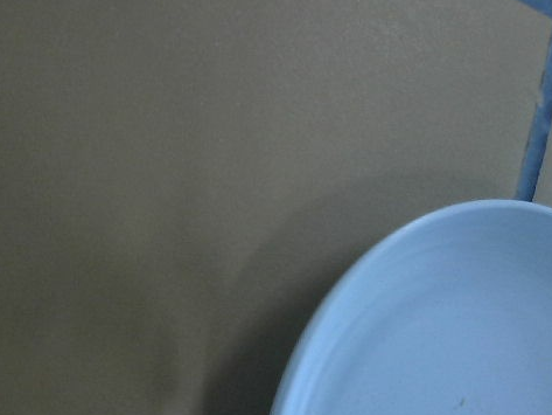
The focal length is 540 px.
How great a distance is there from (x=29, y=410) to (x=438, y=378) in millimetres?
149

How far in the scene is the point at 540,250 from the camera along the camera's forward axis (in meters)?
0.223

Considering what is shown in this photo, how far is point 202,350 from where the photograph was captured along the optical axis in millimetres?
188

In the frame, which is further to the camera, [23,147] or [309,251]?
[309,251]

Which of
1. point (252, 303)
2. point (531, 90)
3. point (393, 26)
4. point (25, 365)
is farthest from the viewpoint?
point (531, 90)

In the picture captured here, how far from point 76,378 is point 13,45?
0.370 feet

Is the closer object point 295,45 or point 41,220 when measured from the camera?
point 41,220

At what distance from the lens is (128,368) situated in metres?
0.179

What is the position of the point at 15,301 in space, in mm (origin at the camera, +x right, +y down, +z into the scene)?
(-84, 30, 170)

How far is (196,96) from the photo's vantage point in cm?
19.7

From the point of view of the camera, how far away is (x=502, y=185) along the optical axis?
0.782ft

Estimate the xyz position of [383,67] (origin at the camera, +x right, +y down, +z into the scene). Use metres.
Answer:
(0.043, -0.056, 0.225)

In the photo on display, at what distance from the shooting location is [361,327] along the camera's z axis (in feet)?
0.656

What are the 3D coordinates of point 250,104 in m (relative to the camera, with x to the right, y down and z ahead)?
(-0.010, -0.038, 0.204)

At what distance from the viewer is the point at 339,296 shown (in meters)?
0.184

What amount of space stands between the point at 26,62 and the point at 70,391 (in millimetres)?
110

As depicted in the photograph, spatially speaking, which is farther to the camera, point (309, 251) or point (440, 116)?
point (440, 116)

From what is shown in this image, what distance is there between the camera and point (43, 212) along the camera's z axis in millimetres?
176

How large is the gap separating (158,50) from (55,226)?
7.2 centimetres

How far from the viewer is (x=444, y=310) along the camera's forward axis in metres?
0.217

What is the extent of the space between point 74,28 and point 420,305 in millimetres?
163

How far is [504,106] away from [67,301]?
0.641 feet

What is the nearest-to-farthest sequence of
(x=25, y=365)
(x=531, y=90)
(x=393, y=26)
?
(x=25, y=365), (x=393, y=26), (x=531, y=90)
